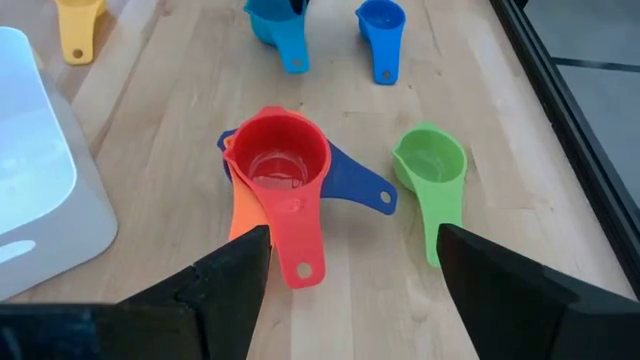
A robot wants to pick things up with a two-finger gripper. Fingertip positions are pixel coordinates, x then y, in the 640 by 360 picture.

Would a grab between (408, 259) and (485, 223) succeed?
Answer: No

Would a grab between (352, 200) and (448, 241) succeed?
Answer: No

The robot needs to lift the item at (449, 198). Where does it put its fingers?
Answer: [[393, 201], [468, 188]]

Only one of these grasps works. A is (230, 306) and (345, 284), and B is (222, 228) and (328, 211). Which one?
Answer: B

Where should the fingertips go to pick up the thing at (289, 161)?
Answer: [[225, 212], [337, 190]]

